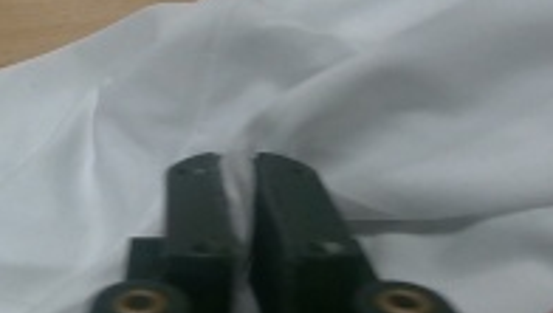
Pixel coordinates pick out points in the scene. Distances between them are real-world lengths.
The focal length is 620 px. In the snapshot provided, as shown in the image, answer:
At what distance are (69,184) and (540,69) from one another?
9.2 centimetres

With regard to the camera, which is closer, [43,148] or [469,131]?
[469,131]

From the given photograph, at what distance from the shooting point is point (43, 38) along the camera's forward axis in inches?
6.49

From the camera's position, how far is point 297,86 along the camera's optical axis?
11.3 centimetres

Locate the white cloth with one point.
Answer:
(238, 173)

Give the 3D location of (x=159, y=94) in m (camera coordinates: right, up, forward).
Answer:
(-0.025, 0.013, 0.130)

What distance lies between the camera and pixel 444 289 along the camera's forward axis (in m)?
0.097

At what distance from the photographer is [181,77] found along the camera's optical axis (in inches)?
5.03

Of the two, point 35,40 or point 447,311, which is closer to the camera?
point 447,311

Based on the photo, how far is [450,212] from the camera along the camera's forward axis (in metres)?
0.099

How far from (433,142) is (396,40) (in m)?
0.017

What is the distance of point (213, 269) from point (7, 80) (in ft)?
0.361

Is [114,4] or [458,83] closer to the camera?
[458,83]

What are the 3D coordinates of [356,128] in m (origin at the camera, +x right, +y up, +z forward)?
(0.013, 0.005, 0.107)

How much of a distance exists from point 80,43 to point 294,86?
0.233 feet

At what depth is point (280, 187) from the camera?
9.0 centimetres

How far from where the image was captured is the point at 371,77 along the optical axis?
0.102 m

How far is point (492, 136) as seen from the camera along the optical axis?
101mm
